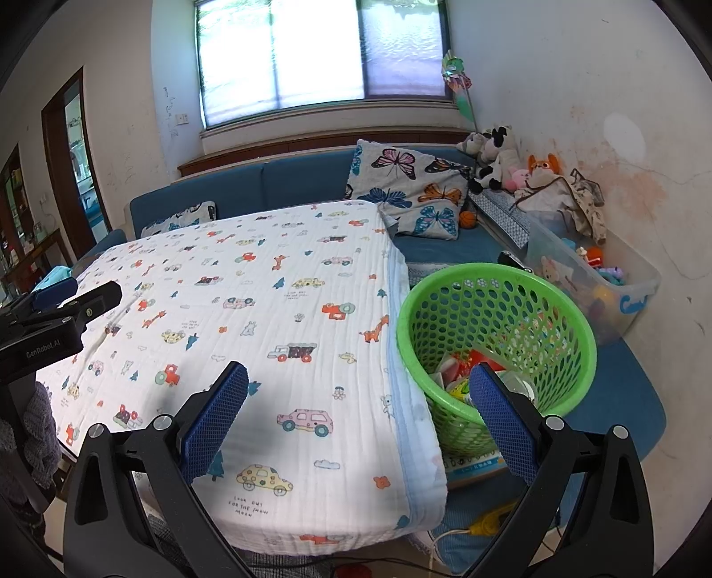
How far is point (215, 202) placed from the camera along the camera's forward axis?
137.0cm

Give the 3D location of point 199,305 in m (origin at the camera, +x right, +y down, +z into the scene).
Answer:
(-0.253, 0.030, 0.385)

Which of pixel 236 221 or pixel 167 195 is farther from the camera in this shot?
pixel 167 195

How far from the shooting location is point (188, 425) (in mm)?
63

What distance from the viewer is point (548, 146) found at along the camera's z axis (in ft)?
2.791

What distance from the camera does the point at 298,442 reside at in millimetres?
212

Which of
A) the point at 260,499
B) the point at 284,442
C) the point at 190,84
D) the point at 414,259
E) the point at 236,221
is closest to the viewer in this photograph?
the point at 260,499

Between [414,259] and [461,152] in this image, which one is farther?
[461,152]

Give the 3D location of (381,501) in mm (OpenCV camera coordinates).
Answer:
(18, 166, 164)

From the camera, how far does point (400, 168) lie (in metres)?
1.205

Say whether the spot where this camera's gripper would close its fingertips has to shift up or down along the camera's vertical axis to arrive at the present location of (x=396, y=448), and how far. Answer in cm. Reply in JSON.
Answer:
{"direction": "down", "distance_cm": 10.1}

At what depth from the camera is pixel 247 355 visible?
30.1 cm

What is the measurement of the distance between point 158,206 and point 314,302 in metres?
1.643

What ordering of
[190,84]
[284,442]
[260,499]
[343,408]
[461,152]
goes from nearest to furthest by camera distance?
[260,499] → [284,442] → [343,408] → [461,152] → [190,84]

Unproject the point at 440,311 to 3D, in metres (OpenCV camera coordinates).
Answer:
(0.128, 0.038, 0.413)

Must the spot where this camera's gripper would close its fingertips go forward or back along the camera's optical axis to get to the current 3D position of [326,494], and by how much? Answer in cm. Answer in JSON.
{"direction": "forward", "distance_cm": 4.2}

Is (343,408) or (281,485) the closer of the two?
(281,485)

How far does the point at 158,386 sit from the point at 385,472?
0.279 m

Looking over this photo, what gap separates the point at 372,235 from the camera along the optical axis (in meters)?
0.526

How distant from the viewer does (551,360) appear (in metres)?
0.335

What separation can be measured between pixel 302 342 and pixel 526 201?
1005 millimetres

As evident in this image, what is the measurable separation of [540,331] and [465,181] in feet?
3.538

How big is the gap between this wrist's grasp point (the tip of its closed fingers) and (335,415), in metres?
0.135

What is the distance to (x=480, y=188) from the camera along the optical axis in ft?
3.931

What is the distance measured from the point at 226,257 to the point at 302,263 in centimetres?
18.1

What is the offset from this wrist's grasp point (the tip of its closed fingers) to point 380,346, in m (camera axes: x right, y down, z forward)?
(0.024, 0.030, 0.171)

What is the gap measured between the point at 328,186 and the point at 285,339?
1177 millimetres
